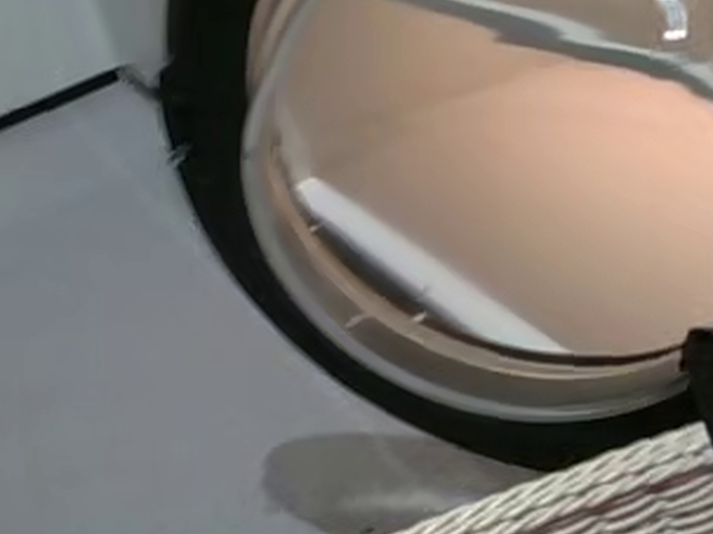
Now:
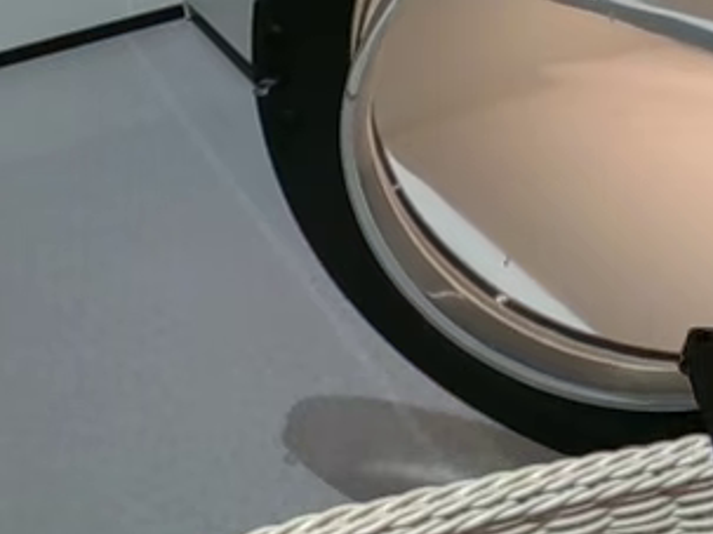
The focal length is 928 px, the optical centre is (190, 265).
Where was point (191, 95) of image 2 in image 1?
[136, 154]
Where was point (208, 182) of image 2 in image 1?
[161, 239]
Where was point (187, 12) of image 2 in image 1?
[121, 76]
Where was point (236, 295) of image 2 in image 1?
[201, 348]
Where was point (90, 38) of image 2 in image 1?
[31, 111]
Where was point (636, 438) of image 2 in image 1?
[582, 451]
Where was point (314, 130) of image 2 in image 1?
[232, 192]
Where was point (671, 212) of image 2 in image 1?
[574, 231]
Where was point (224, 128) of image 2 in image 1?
[171, 183]
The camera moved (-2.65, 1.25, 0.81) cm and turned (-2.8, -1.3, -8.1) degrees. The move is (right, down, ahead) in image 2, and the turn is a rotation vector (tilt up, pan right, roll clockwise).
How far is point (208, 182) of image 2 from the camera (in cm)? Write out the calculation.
Match in image 1: (161, 239)
Lens distortion: small
Without the rotation = (161, 239) rotated by (2.8, 1.3, 8.1) degrees = (189, 191)
Parallax in x = 189 − 208 = -19 px
Pixels from centre = 189 − 190 = -1 px
Depth = (focal length × move right − pixels from centre × move ahead) / parallax = (928 × (-2.65) − (-1) × 0.81) / (-19) = (-2459.2 − (-0.81)) / (-19) = -2458.39 / (-19) = 129.4 cm
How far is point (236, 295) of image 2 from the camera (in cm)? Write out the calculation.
Match in image 1: (201, 348)
Lens distortion: small
Without the rotation = (201, 348) rotated by (2.8, 1.3, 8.1) degrees = (213, 305)
Parallax in x = 213 − 236 = -23 px
Pixels from centre = 213 − 190 = 23 px
Depth = (focal length × move right − pixels from centre × move ahead) / parallax = (928 × (-2.65) − 23 × 0.81) / (-23) = (-2459.2 − 18.63) / (-23) = -2477.83 / (-23) = 107.7 cm
